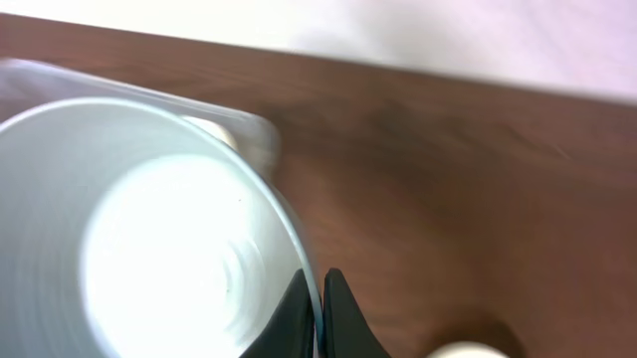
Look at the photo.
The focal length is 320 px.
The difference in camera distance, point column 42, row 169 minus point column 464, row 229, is -24.8 centimetres.
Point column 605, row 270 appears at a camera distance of 35.2 centimetres.
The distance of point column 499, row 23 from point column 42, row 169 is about 43.6 centimetres.
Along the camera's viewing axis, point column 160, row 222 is 12.4 centimetres out.
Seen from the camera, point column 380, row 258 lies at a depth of 36.2 centimetres.
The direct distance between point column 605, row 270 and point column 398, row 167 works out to 25.0 centimetres.
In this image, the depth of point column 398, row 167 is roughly 40.0 centimetres.
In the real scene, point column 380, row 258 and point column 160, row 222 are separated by 28.3 centimetres, point to point.
